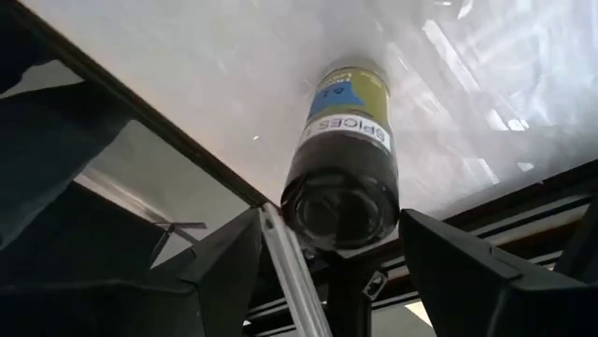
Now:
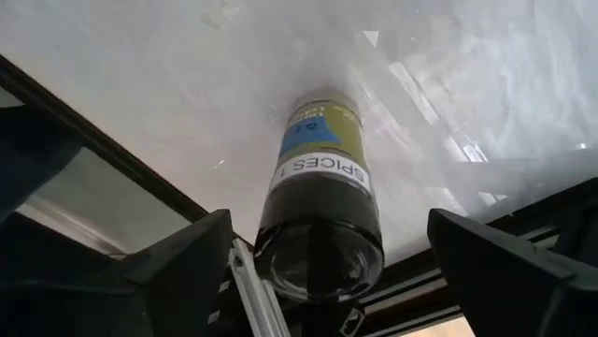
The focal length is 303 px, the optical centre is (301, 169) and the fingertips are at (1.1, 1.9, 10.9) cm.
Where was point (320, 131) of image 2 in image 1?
[346, 95]
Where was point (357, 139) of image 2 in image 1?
[382, 104]
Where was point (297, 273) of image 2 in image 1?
[320, 221]
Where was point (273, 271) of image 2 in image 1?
[298, 219]
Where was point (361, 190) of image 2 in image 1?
[381, 148]
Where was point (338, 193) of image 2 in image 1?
[358, 149]
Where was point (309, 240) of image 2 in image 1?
[330, 191]
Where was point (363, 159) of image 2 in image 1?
[386, 122]
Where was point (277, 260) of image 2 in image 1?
[302, 208]
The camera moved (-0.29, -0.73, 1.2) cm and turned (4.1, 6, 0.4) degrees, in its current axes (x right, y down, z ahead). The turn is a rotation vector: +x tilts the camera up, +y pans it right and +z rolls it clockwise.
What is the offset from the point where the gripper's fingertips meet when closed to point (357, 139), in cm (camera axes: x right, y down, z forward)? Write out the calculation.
Match in image 1: (382, 104)
Lens distortion: small, but there's too little parallax to triangulate reliably
Estimated depth ≈ 14.2 cm
Right of the camera = (x - centre x) · depth / focal length = (357 - 301) · 14.2 / 303 = 2.6 cm
Down from the camera = (y - centre y) · depth / focal length = (139 - 169) · 14.2 / 303 = -1.4 cm
Offset = (right, down, depth) - fingertips = (2.6, -1.4, 14.2) - (1.1, 1.9, 10.9) = (1.5, -3.3, 3.3) cm
If I closed now, would that point be between the fingertips? no
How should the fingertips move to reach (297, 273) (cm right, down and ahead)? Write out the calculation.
Match in image 1: (320, 221)
Lens distortion: small
Without the rotation = (320, 221) rotated by (-4.1, -6, -0.4) degrees = (289, 244)
Shift in y = 244 - 273 = -29 px
Pixels from centre = 244 - 169 = 75 px
Depth = (focal length · move down - pixels from centre · move ahead) / shift = (303 · (-0.73) - 75 · 1.2) / (-29) = (-221.19 - 90) / (-29) = -311.19 / (-29) = 10.7 cm
Right of the camera = (x - centre x) · depth / focal length = (297 - 301) · 10.7 / 303 = -0.1 cm
Down from the camera = (y - centre y) · depth / focal length = (273 - 169) · 10.7 / 303 = 3.7 cm
Offset = (right, down, depth) - fingertips = (-0.1, 3.7, 10.7) - (1.1, 1.9, 10.9) = (-1.2, 1.8, -0.2) cm
If I closed now, would that point be between the fingertips? maybe
